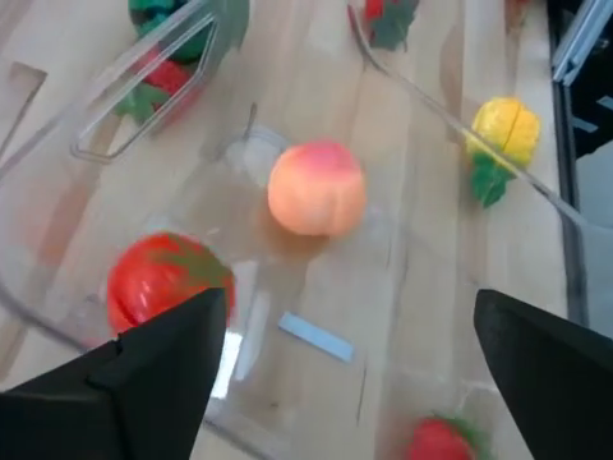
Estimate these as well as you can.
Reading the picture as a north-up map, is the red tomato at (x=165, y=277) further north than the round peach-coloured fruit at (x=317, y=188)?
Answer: no
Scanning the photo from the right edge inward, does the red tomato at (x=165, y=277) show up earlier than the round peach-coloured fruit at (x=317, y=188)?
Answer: no
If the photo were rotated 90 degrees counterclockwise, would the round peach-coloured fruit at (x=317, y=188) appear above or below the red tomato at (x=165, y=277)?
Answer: above
